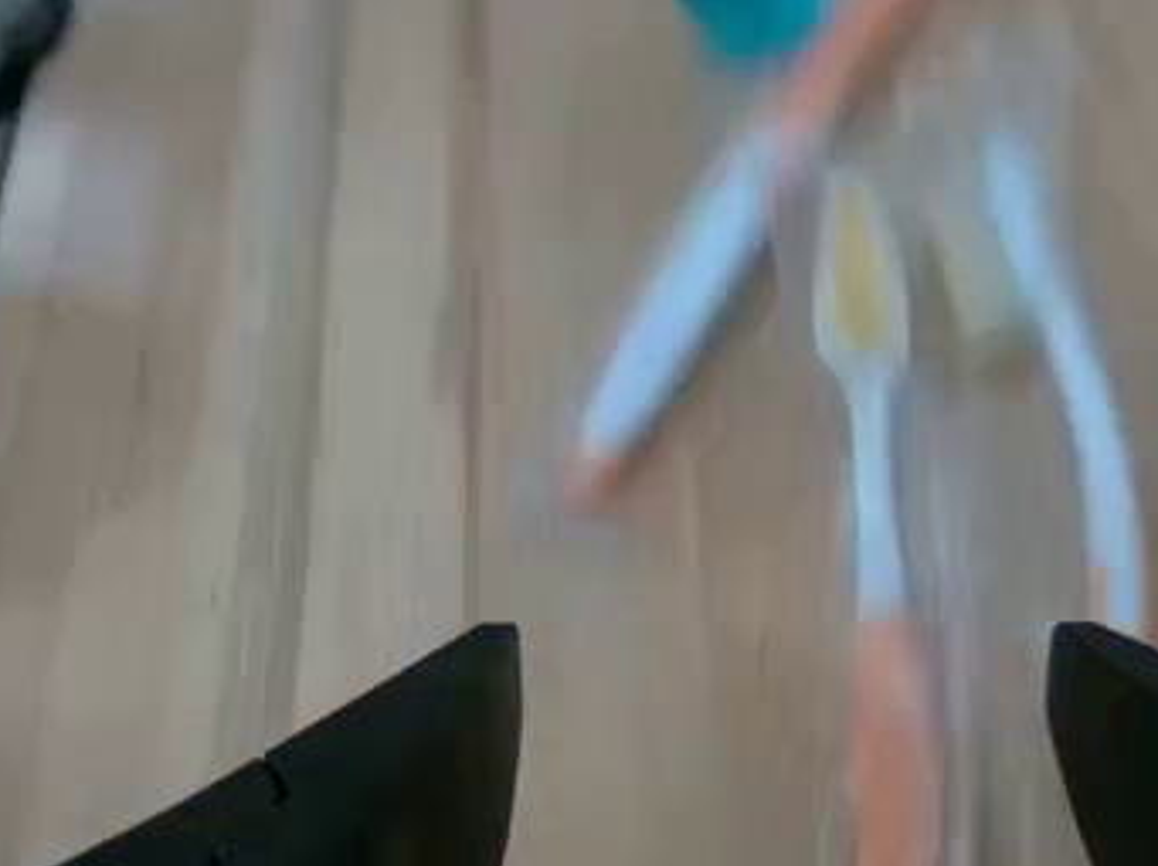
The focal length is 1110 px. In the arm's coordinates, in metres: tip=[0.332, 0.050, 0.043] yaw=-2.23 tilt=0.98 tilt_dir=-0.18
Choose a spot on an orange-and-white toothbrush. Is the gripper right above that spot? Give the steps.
Orange-and-white toothbrush: pixel (877, 545)
Going straight down, the gripper lands at: (937, 742)
Offset right in the picture ≈ -0.004 m
Offset up in the picture ≈ 0.027 m
Picture right, in the arm's axes = (cos(yaw), sin(yaw)) = (cos(-2.23), sin(-2.23)) = (-0.612, -0.790)
Picture up, in the arm's axes = (-sin(yaw), cos(yaw)) = (0.790, -0.612)
Move = offset right × picture right + offset up × picture up = -0.004 × (-0.612, -0.790) + 0.027 × (0.790, -0.612) = (0.024, -0.013) m
Goal = tip + move = (0.332, 0.050) + (0.024, -0.013) = (0.356, 0.037) m
Length of the move = √(0.024² + (-0.013)²) = 0.027 m
Lined up (within 0.02 m)? 0.027 ≥ 0.02, so no
